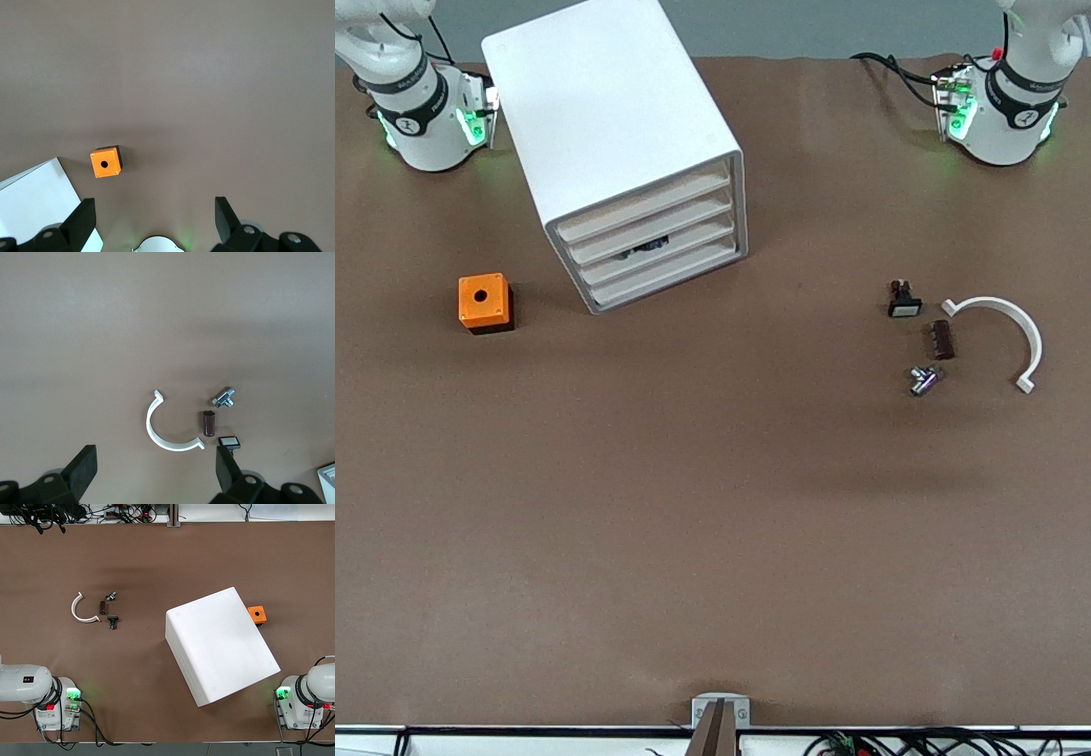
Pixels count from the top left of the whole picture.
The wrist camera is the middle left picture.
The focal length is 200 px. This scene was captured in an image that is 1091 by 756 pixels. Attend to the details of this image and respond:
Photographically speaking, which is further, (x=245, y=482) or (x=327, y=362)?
(x=327, y=362)

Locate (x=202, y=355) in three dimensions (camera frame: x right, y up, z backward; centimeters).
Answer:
(7.8, 5.8, -47.8)

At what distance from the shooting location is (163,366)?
1.589 feet

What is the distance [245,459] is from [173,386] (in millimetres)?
300

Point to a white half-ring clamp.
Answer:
(150,427)

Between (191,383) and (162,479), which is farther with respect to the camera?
(162,479)

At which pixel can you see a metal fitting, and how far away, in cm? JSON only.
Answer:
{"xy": [225, 397], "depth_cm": 49.1}

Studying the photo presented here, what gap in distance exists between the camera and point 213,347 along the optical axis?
473 mm

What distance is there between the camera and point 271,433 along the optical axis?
548 millimetres

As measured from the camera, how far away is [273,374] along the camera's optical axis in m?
0.497

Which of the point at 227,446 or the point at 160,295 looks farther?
the point at 227,446

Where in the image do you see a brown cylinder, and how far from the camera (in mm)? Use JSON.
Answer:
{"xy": [209, 424], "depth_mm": 506}

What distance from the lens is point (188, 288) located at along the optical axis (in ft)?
1.420

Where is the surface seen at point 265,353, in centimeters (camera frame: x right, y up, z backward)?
(22.9, 6.3, -48.1)

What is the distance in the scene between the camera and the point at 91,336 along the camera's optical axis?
18.02 inches

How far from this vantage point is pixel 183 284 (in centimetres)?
43.0

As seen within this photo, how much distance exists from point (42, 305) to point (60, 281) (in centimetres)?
6.5

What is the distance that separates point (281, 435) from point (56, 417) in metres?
0.599

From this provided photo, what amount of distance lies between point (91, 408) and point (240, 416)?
38.3cm

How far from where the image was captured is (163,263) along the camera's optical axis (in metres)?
0.417
